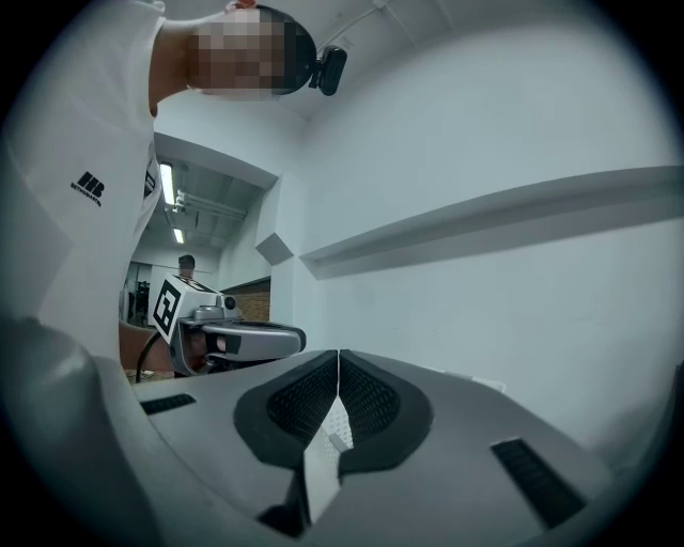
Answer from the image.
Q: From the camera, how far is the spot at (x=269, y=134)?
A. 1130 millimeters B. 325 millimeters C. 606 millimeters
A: A
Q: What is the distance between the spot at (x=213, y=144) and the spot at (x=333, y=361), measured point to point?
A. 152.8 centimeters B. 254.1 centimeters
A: A
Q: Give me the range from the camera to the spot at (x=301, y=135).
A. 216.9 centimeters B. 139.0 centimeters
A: B
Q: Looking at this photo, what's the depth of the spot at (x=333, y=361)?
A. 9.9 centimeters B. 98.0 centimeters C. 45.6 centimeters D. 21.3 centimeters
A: A
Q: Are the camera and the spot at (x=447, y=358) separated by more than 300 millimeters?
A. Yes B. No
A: A
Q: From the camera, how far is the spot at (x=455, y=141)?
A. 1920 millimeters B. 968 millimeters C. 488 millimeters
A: C
